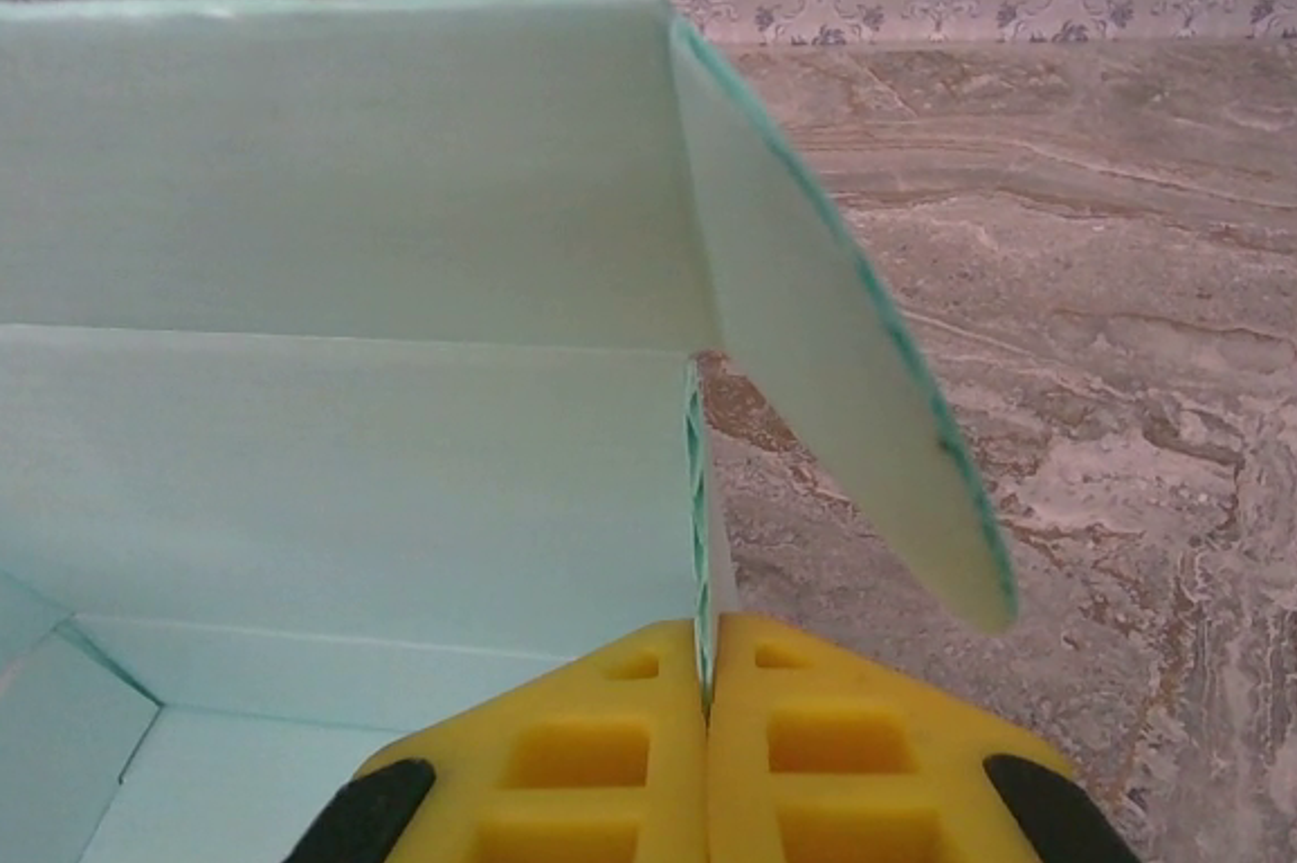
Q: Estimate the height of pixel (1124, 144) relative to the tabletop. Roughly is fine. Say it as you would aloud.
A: Zero centimetres
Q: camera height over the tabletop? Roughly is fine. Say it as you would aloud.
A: Twenty centimetres
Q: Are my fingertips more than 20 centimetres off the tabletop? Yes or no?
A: No
